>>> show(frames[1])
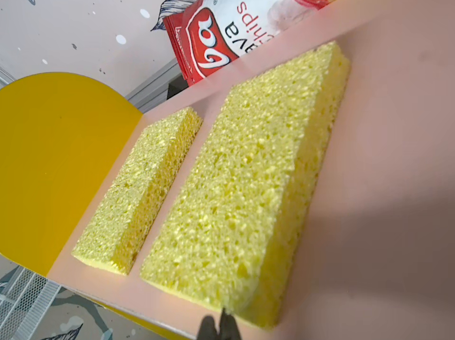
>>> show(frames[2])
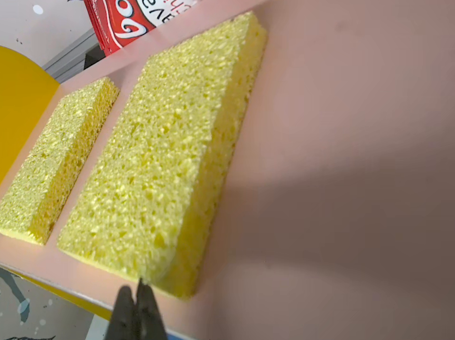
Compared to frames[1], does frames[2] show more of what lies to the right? yes
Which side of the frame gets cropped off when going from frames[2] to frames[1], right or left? right
